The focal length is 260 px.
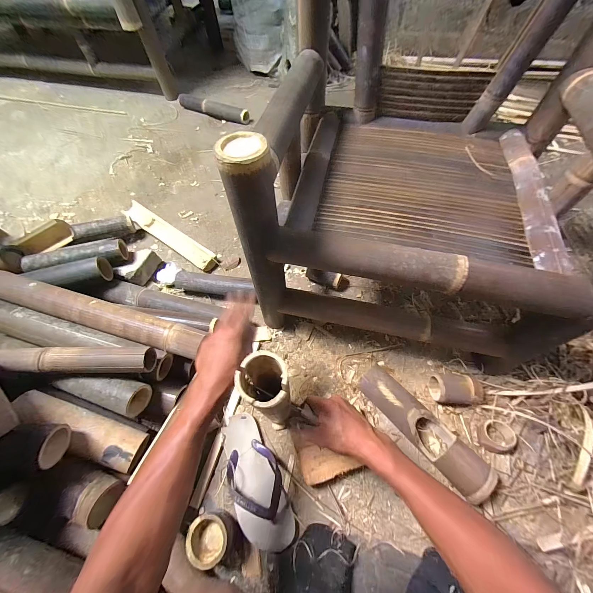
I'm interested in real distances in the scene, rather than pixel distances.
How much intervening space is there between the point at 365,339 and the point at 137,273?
0.714 meters

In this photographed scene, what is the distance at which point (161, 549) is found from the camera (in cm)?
30.0

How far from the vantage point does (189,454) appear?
1.154ft

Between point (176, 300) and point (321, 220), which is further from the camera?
point (176, 300)

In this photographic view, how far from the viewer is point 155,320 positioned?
1.984ft

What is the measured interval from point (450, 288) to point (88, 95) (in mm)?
2131

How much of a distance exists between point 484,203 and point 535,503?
2.017 ft

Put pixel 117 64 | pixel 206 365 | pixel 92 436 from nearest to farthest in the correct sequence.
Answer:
1. pixel 206 365
2. pixel 92 436
3. pixel 117 64

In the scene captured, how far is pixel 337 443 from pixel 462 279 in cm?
32.9

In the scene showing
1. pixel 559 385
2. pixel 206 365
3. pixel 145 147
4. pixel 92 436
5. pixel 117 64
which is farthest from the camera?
pixel 117 64

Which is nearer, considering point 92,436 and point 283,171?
point 92,436

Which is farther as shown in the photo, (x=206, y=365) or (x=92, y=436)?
(x=92, y=436)

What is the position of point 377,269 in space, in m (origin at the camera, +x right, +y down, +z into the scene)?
(0.138, -0.047, 0.449)

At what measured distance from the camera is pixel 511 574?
26.9 centimetres

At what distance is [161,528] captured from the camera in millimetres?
305

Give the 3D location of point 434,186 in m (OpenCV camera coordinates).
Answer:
(0.292, -0.233, 0.559)

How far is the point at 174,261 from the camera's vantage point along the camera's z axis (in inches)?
34.88

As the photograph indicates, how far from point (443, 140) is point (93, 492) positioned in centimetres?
101.0

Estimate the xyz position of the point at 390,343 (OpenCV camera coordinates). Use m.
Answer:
(0.260, 0.130, 0.732)

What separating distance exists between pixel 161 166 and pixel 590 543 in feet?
5.624

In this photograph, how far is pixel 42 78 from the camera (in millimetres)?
1657

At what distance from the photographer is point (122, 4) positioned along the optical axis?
1.104m

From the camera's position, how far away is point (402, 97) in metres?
0.631
